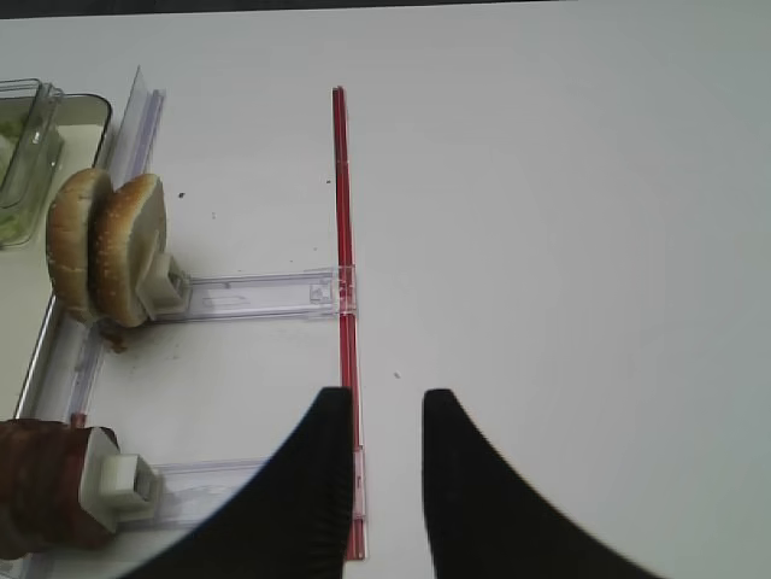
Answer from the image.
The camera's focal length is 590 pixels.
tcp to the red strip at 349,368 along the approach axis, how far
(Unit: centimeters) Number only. 17.9
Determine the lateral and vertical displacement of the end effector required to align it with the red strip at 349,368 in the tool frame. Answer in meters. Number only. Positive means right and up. [-0.020, -0.102]
